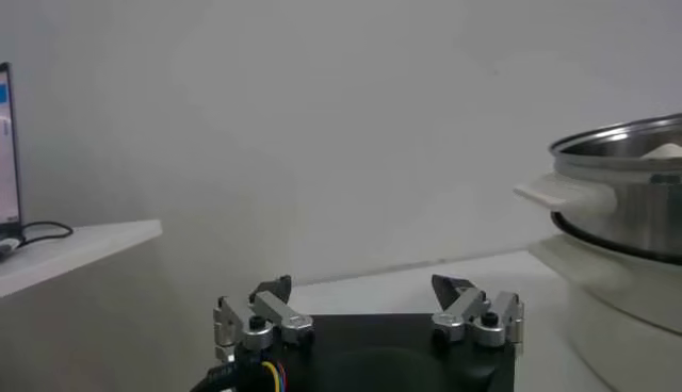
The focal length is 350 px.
### Checking: how far is the point at x=467, y=211 from my camera right now?
The point at x=467, y=211 sits about 64 centimeters away.

### Is the point at x=184, y=339 at less than 56 centimeters from the camera? Answer yes or no.
No

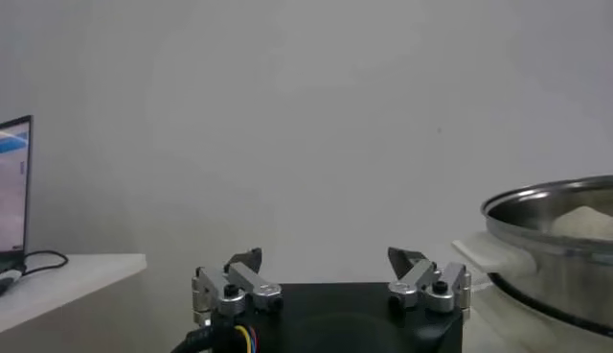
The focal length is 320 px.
### Checking: how far is the point at x=248, y=242 from my camera right now?
The point at x=248, y=242 sits about 68 centimeters away.

### Is the point at x=146, y=274 at less than 30 centimeters from the camera? Answer yes or no.
No

